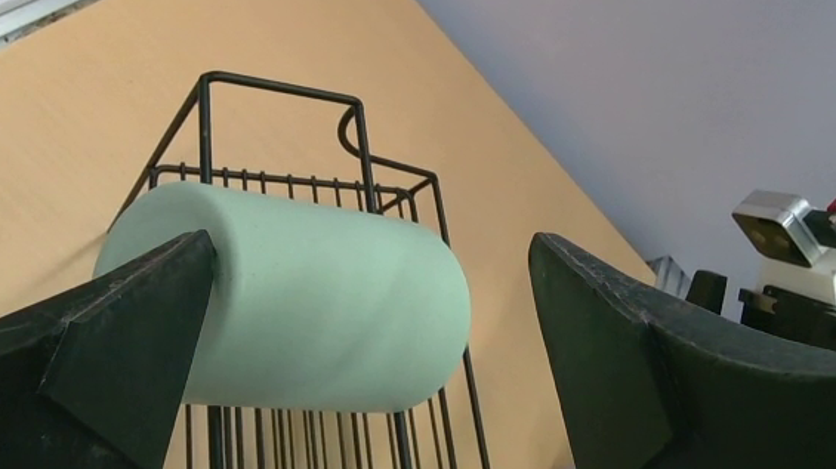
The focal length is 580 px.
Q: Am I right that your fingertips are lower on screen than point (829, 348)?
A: No
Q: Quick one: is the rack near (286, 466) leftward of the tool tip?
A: Yes
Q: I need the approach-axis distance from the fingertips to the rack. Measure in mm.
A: 26
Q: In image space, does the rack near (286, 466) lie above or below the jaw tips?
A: Below
